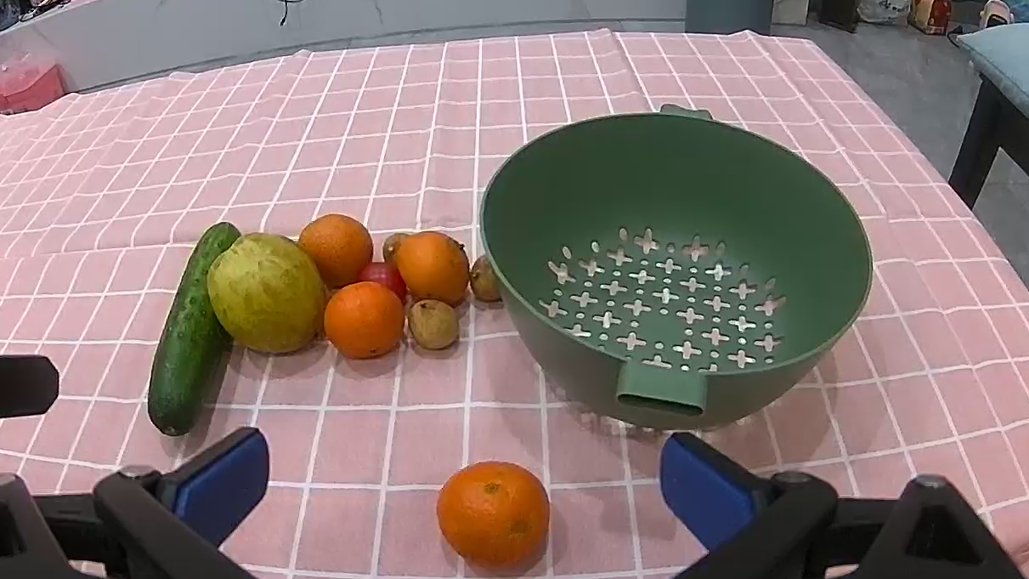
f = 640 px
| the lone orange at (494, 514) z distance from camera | 0.241 metres |
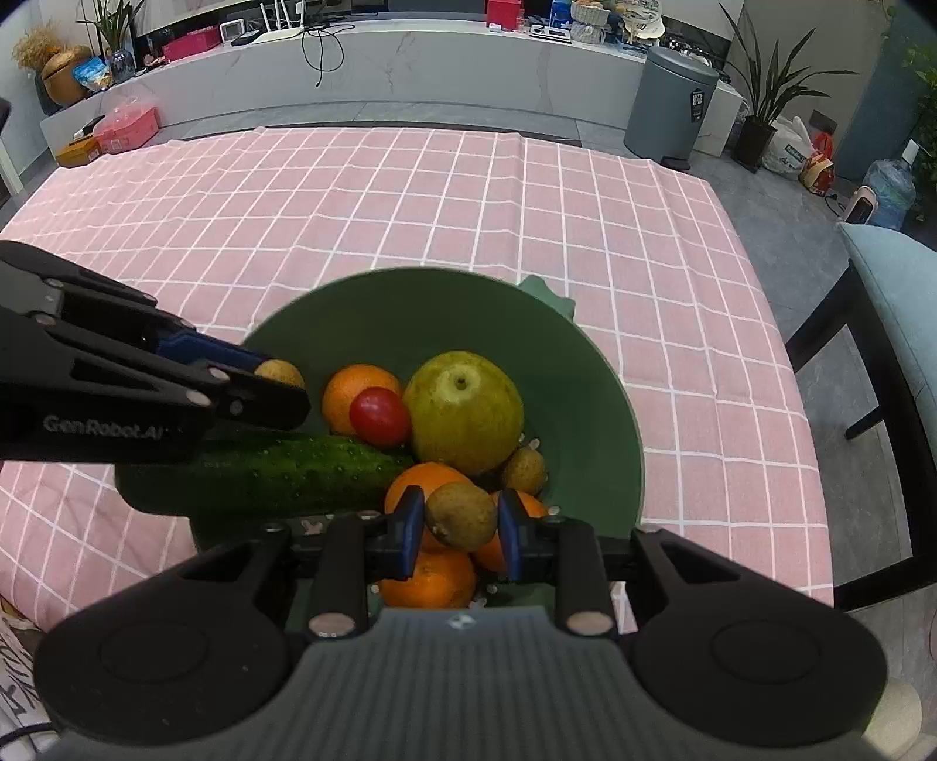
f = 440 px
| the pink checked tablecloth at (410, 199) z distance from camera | 0.344 metres |
